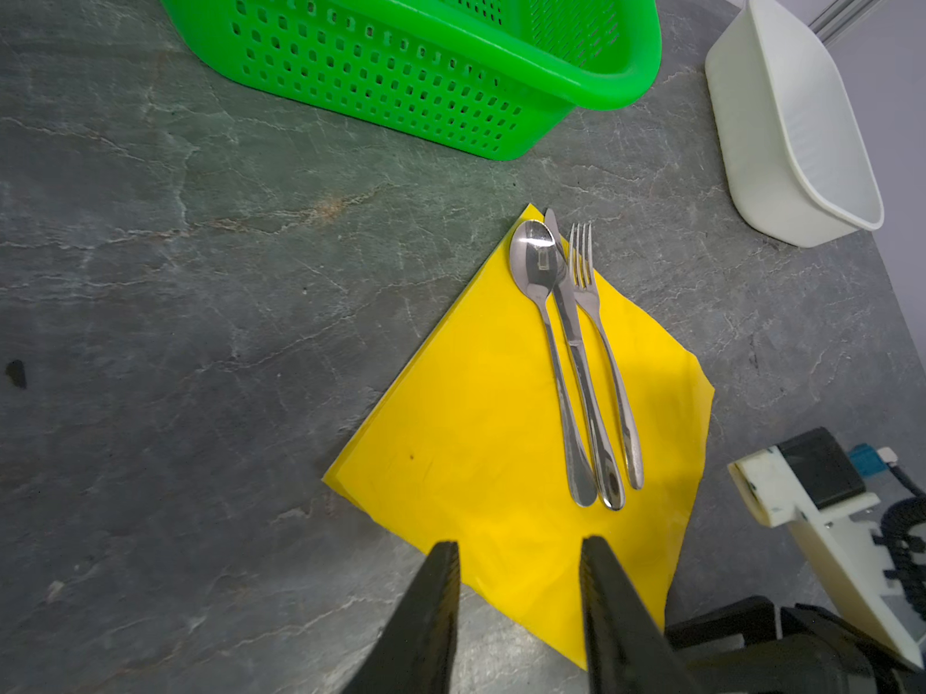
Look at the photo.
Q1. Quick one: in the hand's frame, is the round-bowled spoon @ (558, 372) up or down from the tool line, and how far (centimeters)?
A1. Down by 3.5 cm.

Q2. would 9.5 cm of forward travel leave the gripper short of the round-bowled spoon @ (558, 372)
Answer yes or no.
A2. Yes.

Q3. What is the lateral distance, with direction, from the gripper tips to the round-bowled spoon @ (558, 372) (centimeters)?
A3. Right by 3.1 cm.

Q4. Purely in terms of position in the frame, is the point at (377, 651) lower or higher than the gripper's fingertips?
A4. Lower.

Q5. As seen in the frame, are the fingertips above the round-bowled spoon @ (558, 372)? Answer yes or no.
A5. No.

